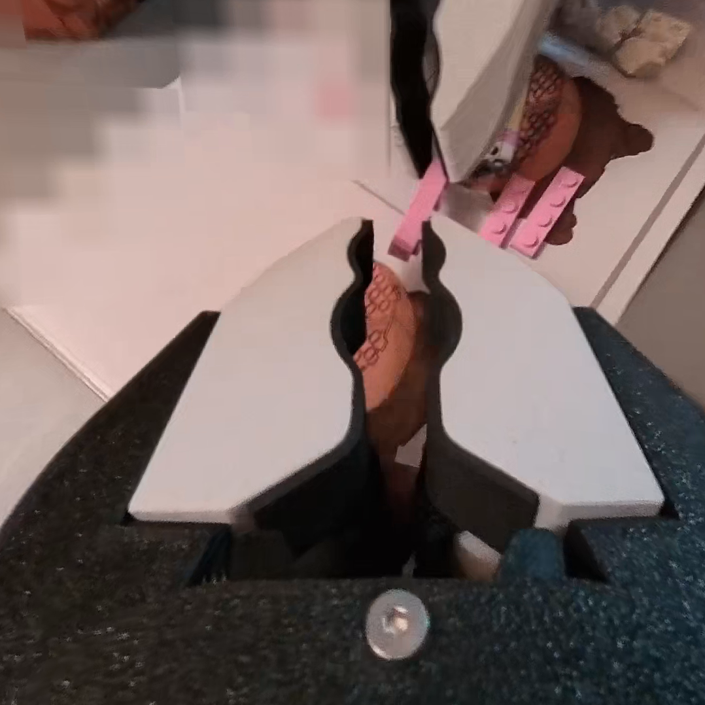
the open instruction booklet at [680, 120] range from camera:
16 centimetres
point [581, 158] depth:
16 centimetres
nearer the camera, point [207, 611] or point [639, 138]:
point [207, 611]
